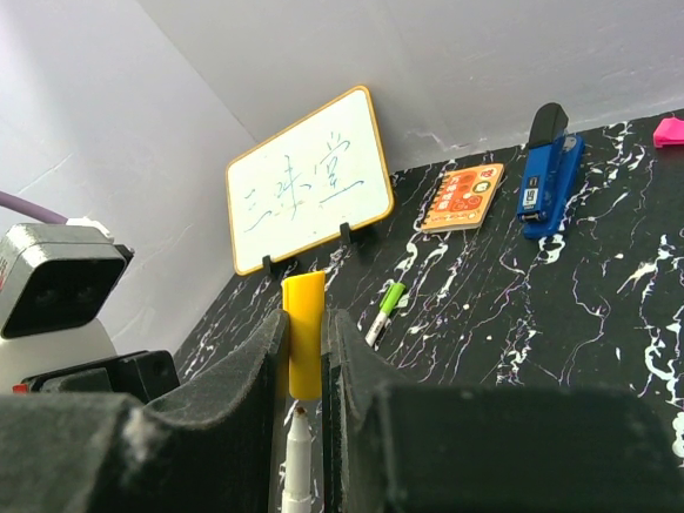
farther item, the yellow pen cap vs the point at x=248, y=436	yellow pen cap
